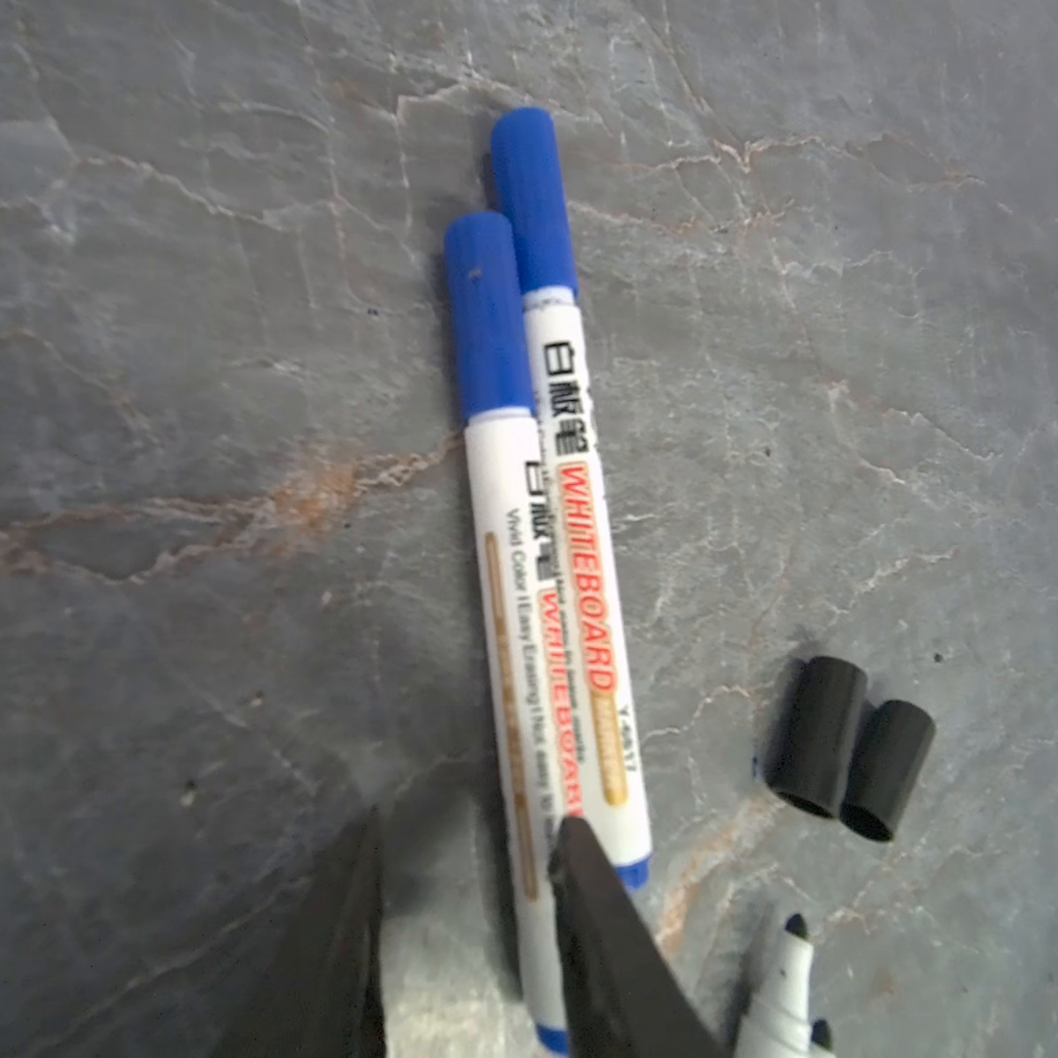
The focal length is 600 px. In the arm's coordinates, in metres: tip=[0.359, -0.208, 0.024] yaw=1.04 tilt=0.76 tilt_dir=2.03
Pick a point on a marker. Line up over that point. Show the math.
Marker: at (525, 141)
Where the gripper would land: (417, 842)
Gap right in the picture ≈ 0.016 m
Gap up in the picture ≈ 0.124 m
Picture right, in the arm's axes = (cos(yaw), sin(yaw)) = (cos(1.04), sin(1.04)) = (0.506, 0.862)
Picture up, in the arm's axes = (-sin(yaw), cos(yaw)) = (-0.862, 0.506)
Move = gap right × picture right + gap up × picture up = 0.016 × (0.506, 0.862) + 0.124 × (-0.862, 0.506) = (-0.099, 0.077) m
New position = tip + move = (0.359, -0.208) + (-0.099, 0.077) = (0.260, -0.131) m
Distance to move = √((-0.099)² + 0.077²) = 0.125 m
Lined up before the move (within 0.02 m)? 0.125 ≥ 0.02, so no
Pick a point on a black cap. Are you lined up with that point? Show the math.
Black cap: at (896, 736)
Where the gripper would land: (417, 842)
Gap right in the picture ≈ 0.131 m
Gap up in the picture ≈ 0.007 m
Picture right, in the arm's axes = (cos(yaw), sin(yaw)) = (cos(1.04), sin(1.04)) = (0.506, 0.862)
Picture up, in the arm's axes = (-sin(yaw), cos(yaw)) = (-0.862, 0.506)
Move = gap right × picture right + gap up × picture up = 0.131 × (0.506, 0.862) + 0.007 × (-0.862, 0.506) = (0.060, 0.116) m
New position = tip + move = (0.359, -0.208) + (0.060, 0.116) = (0.419, -0.092) m
Distance to move = √(0.060² + 0.116²) = 0.131 m
Lined up (within 0.02 m)? 0.131 ≥ 0.02, so no
